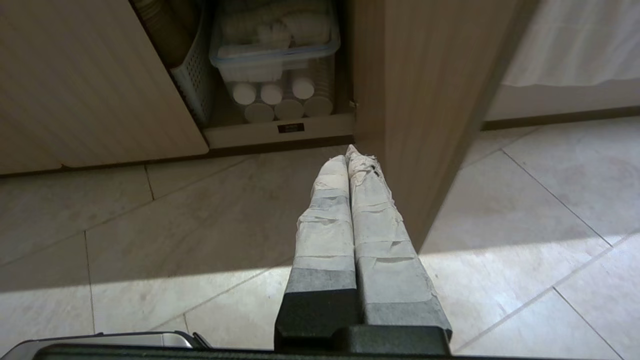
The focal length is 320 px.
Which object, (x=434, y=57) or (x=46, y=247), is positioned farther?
(x=46, y=247)

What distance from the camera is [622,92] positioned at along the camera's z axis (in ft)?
2.845

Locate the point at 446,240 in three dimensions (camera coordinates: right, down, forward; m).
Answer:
(0.302, 0.139, 0.772)

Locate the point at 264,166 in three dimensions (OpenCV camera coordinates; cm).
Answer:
(-16.0, -4.4, 93.5)

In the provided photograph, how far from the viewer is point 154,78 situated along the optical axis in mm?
692

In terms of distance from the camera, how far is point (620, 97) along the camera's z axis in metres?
0.879

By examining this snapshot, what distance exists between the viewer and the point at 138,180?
3.080 ft

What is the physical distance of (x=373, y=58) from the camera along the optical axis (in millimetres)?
530

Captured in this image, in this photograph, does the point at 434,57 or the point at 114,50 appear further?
the point at 114,50

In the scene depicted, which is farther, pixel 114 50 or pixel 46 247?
pixel 46 247

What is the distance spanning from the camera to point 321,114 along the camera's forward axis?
88.0 cm

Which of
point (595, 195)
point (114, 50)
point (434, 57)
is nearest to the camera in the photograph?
point (434, 57)

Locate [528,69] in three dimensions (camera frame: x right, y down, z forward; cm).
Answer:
(48.7, -26.4, 74.5)

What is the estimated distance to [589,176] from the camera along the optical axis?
0.851m

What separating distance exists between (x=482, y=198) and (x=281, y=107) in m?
0.578

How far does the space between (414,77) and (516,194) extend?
0.626 meters

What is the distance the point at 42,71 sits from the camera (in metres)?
0.657

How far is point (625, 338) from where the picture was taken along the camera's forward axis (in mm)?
631

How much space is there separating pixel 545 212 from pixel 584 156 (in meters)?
0.243

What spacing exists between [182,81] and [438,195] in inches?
26.70

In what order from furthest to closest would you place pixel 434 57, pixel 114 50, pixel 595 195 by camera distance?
pixel 595 195 > pixel 114 50 > pixel 434 57

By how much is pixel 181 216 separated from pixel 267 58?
466 millimetres

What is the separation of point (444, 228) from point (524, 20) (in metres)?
0.646
